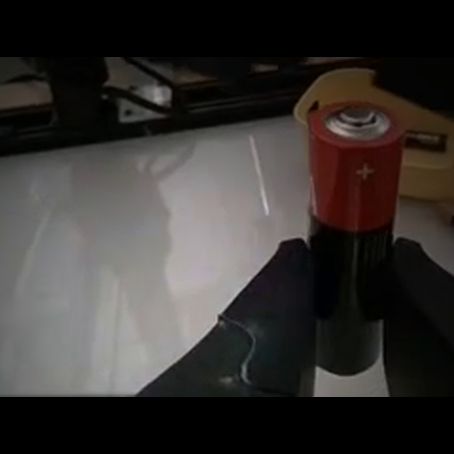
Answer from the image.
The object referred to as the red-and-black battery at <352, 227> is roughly 1.8 inches long.
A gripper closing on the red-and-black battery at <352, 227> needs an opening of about 0.5 inches.
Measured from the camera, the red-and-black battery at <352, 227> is 3.7 inches away.
